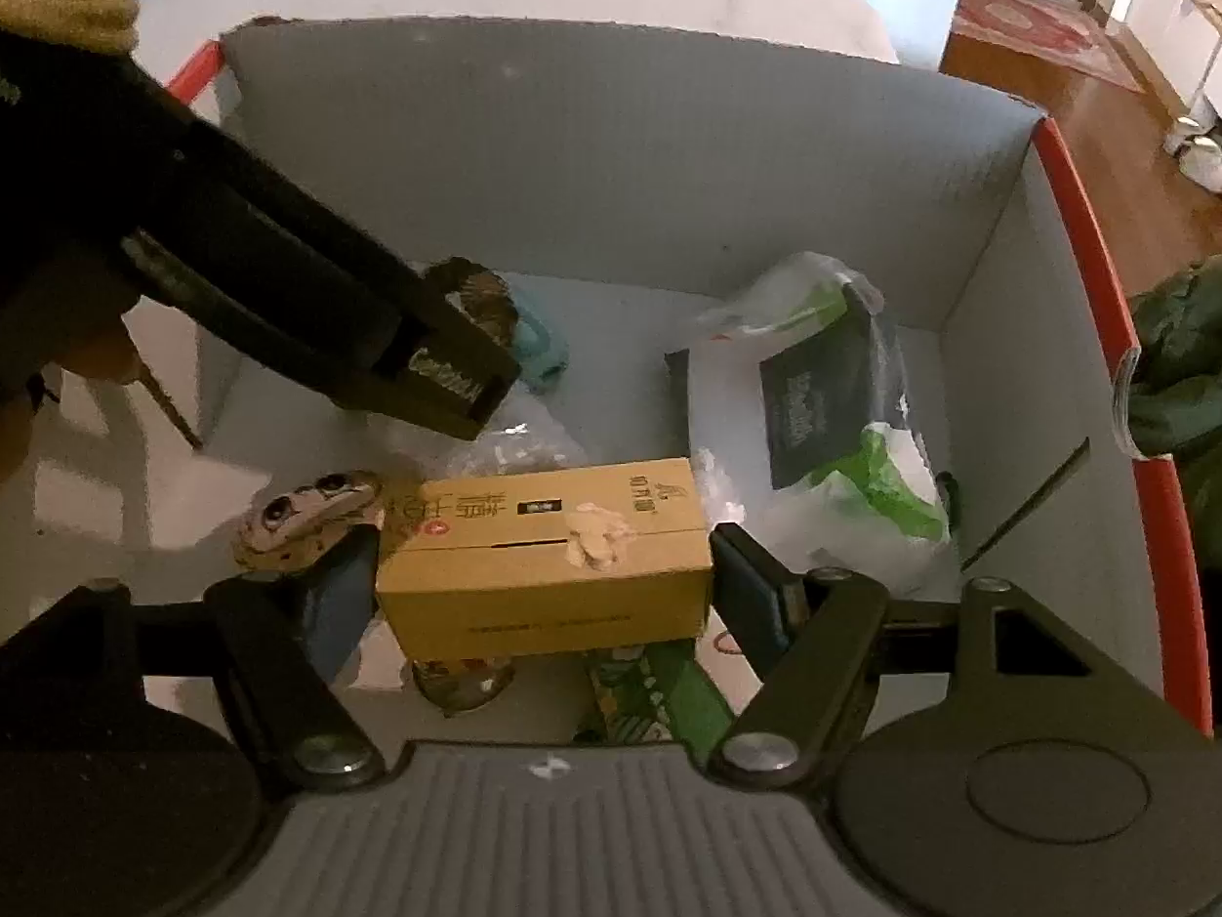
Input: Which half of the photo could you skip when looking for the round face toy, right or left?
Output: right
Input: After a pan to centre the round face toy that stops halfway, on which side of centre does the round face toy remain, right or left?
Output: left
